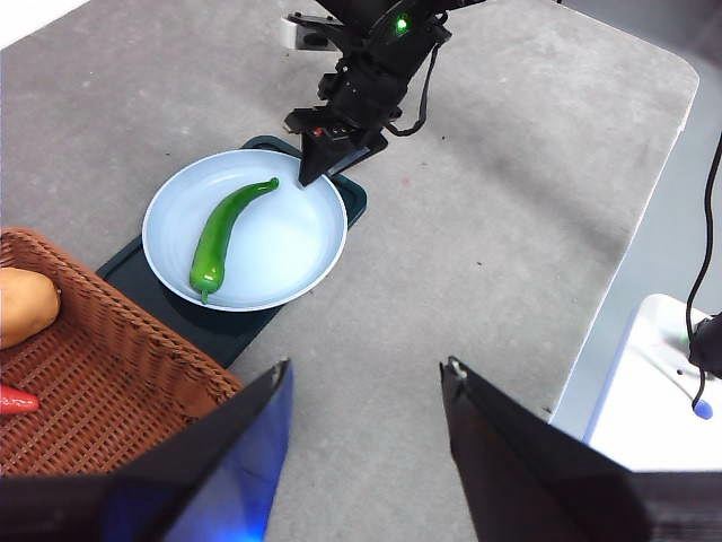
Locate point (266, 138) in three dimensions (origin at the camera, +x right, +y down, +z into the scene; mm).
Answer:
(-123, -159, 612)

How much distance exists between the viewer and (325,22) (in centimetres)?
44.1

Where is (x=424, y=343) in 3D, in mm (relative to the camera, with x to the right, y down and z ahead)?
(53, 70, 495)

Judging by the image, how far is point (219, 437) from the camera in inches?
3.56

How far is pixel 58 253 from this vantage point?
1.446 feet

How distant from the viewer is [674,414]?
0.481m

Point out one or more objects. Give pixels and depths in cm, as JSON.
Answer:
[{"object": "basket", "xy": [103, 385], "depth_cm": 43.5}, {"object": "pepper", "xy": [227, 232], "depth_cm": 51.8}, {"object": "tray", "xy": [209, 328], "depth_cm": 48.0}]

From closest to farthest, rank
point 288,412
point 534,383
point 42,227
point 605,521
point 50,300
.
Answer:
point 605,521 < point 288,412 < point 50,300 < point 534,383 < point 42,227

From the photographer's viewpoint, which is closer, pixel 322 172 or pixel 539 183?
pixel 322 172

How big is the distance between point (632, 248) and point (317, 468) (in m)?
0.418

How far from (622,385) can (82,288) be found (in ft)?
1.621

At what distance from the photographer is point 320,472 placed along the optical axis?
0.427 meters

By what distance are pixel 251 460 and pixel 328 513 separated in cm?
35.3

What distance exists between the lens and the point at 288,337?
486mm

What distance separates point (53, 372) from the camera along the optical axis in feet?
1.432

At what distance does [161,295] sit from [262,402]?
428 mm

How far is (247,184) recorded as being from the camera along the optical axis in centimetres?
57.1

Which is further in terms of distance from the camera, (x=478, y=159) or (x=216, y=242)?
(x=478, y=159)
